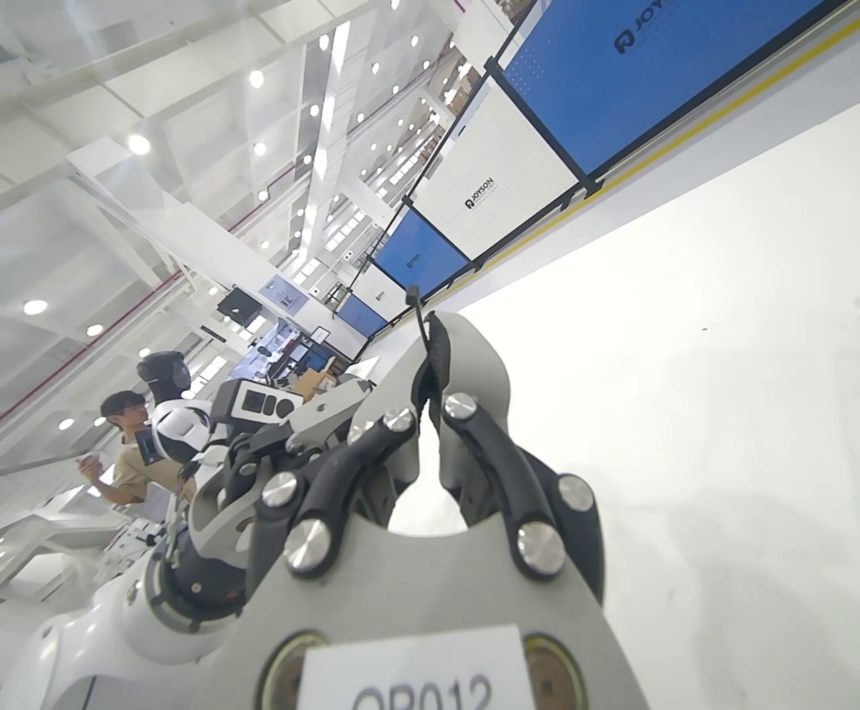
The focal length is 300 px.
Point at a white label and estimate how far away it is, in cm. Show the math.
Pixel: (476, 669)
Edges: (303, 667), (526, 667)
Span in pixels = 526 - 303 = 223 px
True span ≈ 3.3 cm
Depth = focal length × true span / span in pixels = 300 × 3.3 / 223 = 4.4 cm
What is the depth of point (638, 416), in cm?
23.3
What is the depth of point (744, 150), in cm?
124.8
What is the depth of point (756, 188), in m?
0.276
